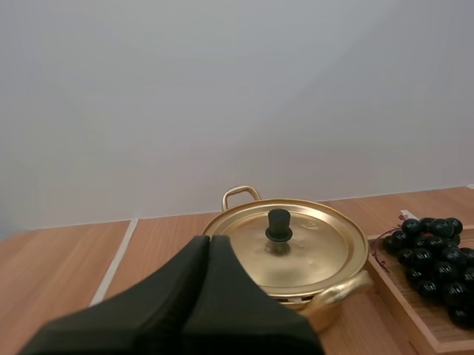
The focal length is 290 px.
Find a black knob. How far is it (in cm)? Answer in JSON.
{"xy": [278, 232], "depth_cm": 29.2}
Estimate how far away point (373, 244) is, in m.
0.37
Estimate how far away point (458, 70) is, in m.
0.45
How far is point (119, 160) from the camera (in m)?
0.47
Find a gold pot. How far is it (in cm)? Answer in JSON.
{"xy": [306, 260], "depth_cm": 26.4}
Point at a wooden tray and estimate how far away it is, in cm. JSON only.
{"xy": [428, 328], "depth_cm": 26.4}
